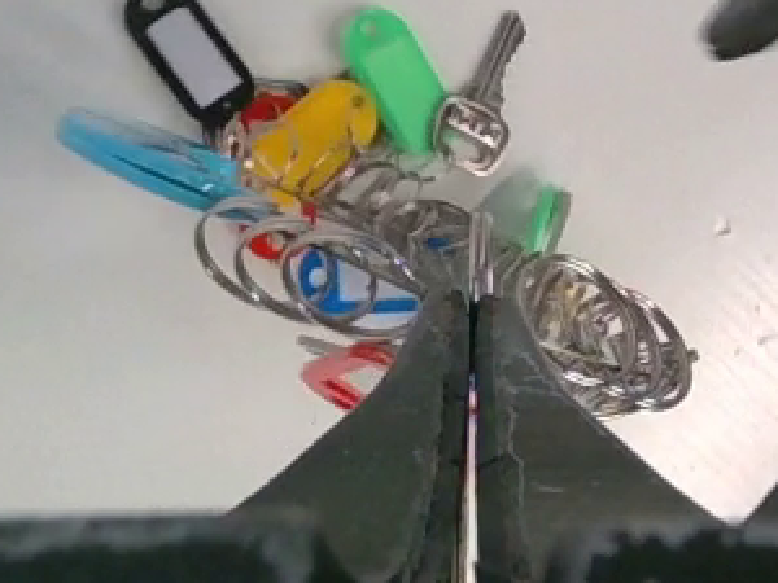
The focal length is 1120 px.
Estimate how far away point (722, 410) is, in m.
0.36
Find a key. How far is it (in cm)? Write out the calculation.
Location: (468, 123)
Edge pixels: (455, 164), (524, 28)
Size in pixels = sqrt((524 - 455)^2 + (164 - 28)^2) = 153 px
Real size ≈ 4.9 cm
Depth = focal length * real size / size in pixels = 1120 * 4.9 / 153 = 35.9 cm
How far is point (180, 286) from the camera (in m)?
0.32
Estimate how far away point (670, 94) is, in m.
0.36
